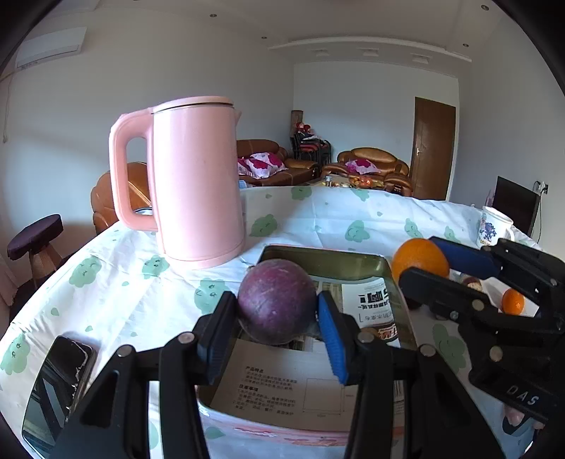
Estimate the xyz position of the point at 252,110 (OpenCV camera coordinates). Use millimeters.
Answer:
(-402, -2220, 3158)

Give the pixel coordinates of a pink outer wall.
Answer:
[306,436]

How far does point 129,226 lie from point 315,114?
4.71 m

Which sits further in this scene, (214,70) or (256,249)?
(214,70)

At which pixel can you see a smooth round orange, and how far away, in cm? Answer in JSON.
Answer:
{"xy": [418, 260], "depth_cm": 10.2}

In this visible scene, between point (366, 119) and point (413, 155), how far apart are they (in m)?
1.17

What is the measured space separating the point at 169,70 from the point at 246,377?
2929 mm

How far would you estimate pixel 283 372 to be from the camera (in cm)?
15.6

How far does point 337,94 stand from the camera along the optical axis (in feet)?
11.67

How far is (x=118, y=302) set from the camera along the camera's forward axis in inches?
8.34

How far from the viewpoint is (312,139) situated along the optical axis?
3.83 metres

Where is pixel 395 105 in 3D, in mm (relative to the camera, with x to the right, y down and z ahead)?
(2303, -2632, 3100)

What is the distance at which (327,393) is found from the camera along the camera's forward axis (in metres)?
0.14

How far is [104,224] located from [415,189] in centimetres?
483.7

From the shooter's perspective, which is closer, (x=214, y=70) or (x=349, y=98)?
(x=214, y=70)

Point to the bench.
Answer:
(36, 236)

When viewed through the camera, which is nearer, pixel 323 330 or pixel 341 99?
pixel 323 330

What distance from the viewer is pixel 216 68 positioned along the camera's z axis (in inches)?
88.56

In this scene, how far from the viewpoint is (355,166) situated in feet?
10.62

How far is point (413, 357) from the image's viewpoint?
6.4 centimetres

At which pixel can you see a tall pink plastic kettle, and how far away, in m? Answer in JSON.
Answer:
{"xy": [198, 184], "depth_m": 0.247}
